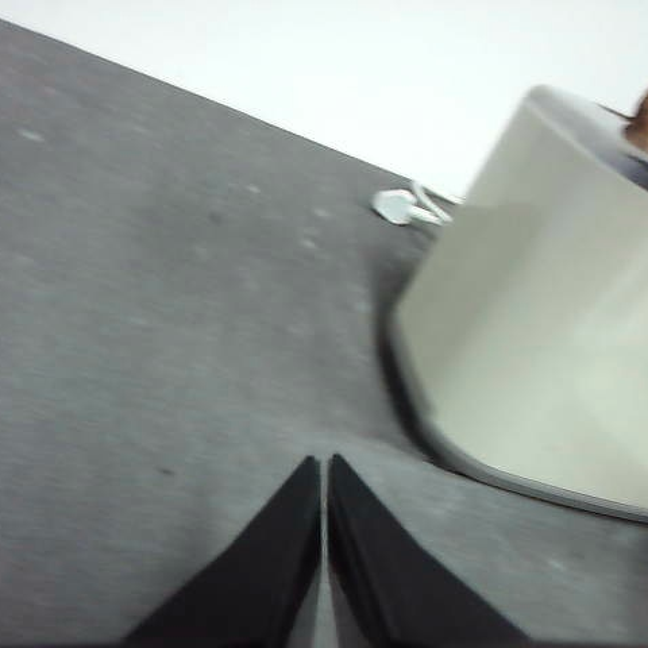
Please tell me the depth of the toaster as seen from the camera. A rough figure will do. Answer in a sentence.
Judging by eye, the toaster is 27 cm from the camera.
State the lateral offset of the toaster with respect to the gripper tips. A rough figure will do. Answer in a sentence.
Lining my fingers up with the toaster takes a sideways move of 11 cm right.
